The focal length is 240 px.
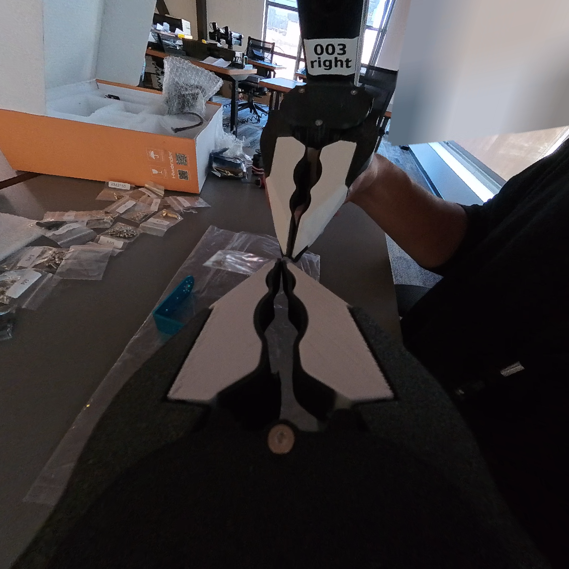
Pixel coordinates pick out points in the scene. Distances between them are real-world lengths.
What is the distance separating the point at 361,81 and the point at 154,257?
2228 mm

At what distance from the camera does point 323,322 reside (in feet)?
0.290

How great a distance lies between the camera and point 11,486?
142mm

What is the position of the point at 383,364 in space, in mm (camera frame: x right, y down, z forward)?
(30, 24, 73)

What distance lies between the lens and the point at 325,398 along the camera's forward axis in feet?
0.224

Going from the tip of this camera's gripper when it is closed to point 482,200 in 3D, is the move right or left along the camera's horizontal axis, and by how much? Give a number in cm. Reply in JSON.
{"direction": "right", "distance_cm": 179.8}

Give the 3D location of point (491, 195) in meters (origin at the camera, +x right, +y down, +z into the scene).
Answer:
(1.891, -0.816, 2.181)

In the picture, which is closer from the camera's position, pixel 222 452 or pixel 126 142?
pixel 222 452

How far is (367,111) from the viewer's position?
184 millimetres

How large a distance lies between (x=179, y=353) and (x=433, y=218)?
0.357m

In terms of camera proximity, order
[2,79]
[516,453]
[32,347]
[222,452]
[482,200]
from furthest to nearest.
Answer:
1. [482,200]
2. [2,79]
3. [32,347]
4. [516,453]
5. [222,452]

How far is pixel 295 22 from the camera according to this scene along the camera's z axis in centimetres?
428.7

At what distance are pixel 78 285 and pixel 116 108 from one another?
1.494 ft

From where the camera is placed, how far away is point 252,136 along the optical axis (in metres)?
3.365

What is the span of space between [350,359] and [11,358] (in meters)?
0.267

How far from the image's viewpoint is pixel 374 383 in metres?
0.067

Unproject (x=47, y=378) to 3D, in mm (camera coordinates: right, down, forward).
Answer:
(-184, 73, 185)

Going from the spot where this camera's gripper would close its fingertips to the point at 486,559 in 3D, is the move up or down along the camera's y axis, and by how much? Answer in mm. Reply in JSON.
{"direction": "down", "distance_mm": 57}

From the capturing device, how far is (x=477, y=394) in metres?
0.201

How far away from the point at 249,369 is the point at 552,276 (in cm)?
24.3

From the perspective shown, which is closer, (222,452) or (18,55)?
(222,452)

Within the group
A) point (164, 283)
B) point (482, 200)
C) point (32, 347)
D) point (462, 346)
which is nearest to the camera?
point (32, 347)

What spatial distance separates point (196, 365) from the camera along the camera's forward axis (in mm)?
72

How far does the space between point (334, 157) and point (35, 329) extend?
29.0 cm

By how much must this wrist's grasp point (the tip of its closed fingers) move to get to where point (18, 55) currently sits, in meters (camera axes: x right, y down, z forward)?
(-0.322, -0.263, 0.136)

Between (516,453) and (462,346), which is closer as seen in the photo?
(516,453)

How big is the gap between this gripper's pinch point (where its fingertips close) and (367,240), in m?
0.312
